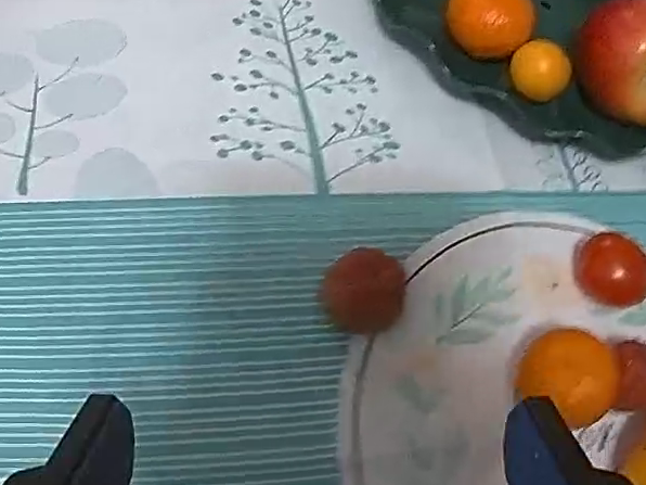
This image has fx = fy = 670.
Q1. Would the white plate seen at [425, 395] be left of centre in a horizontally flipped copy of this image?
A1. yes

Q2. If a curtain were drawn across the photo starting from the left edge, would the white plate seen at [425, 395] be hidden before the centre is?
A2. no

